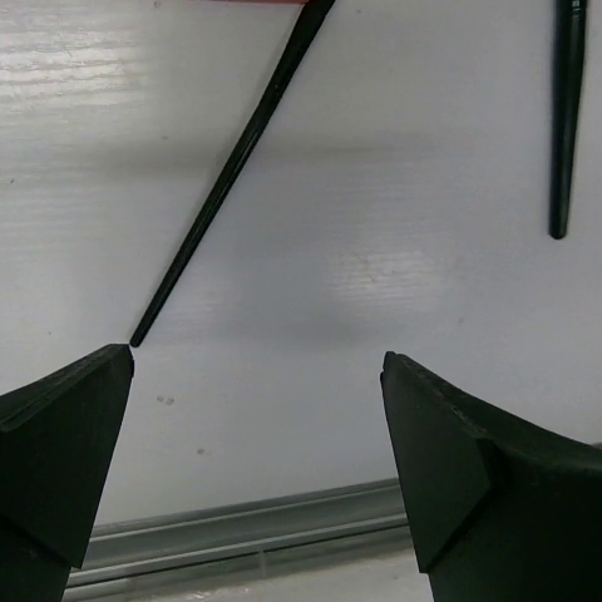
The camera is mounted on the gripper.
> State the lateral offset of the thin black stick at (305, 38) with respect to the gripper tips.
Right 18 mm
> Robot self-check: advance 60 mm in gripper direction; still short of the thin black stick at (305, 38)? Answer yes or no.
Yes
